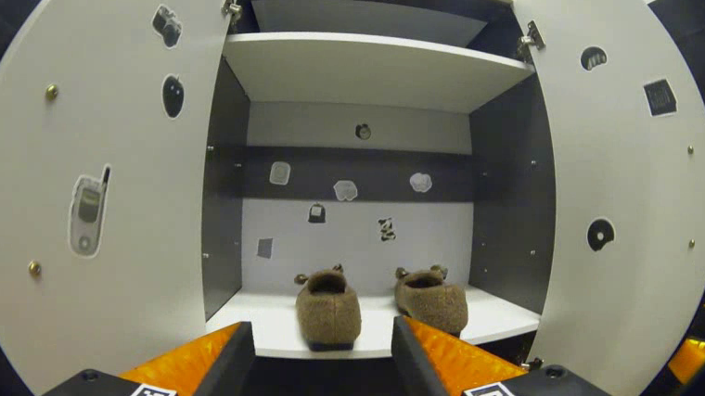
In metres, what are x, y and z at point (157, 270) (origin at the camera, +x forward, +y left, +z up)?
(0.203, 0.161, -0.071)

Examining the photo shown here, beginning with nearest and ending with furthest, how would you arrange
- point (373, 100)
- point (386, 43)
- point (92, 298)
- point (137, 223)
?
point (92, 298), point (137, 223), point (386, 43), point (373, 100)

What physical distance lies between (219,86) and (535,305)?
0.63m

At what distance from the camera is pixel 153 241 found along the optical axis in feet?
0.66

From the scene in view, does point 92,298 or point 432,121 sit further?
point 432,121

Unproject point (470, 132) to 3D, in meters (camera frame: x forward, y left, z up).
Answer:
(0.613, -0.267, 0.163)

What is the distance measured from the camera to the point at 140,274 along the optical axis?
0.18 meters

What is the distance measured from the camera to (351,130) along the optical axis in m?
0.58

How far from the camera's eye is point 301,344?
0.32m

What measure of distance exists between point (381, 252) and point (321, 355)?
31.7 cm

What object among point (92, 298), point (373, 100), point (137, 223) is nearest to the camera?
point (92, 298)

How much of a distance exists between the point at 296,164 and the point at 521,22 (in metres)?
0.53

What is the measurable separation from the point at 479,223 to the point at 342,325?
1.364 ft

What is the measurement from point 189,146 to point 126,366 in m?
0.24

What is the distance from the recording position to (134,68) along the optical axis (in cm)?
14.8

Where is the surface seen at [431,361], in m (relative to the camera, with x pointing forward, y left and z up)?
(0.106, -0.036, -0.079)

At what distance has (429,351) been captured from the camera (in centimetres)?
11.6

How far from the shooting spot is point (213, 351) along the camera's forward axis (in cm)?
10.8

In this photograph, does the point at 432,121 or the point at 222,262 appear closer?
the point at 222,262

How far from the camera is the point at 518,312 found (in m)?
0.40

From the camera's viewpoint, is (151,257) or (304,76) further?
(304,76)

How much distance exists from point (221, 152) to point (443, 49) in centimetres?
36.4

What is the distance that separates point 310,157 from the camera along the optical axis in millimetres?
575
